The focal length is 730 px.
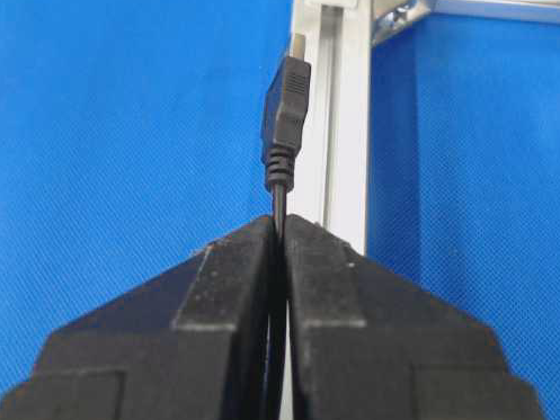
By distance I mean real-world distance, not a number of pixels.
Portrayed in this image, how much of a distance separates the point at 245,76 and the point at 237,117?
20 millimetres

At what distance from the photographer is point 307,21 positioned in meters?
0.259

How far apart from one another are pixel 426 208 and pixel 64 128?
0.133 metres

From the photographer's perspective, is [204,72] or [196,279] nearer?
[196,279]

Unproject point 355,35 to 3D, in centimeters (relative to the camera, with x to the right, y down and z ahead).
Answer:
(2.6, -6.1, 25.7)

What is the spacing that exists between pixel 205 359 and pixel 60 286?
0.564 ft

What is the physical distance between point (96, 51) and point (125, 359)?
0.231m

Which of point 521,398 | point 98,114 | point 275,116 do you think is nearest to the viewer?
point 521,398

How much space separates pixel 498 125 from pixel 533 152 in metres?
0.016

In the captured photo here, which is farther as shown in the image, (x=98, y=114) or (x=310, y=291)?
(x=98, y=114)

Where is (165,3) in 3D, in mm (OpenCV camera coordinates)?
(-47, -84, 300)

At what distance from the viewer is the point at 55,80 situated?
0.913ft

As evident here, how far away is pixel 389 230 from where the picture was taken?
0.249 m

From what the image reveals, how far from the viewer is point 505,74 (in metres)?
0.284

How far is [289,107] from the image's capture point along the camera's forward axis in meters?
0.165

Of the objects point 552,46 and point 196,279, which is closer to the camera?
point 196,279

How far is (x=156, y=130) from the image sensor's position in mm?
268

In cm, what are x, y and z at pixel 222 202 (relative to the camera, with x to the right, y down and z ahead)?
(-2.0, -0.3, 25.3)

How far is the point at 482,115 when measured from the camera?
0.898 feet

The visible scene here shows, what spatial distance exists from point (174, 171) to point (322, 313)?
176 mm

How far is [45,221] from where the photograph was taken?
248 mm

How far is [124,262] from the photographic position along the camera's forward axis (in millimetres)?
240

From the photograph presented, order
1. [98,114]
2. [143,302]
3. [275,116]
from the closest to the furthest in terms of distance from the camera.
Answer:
[143,302] < [275,116] < [98,114]
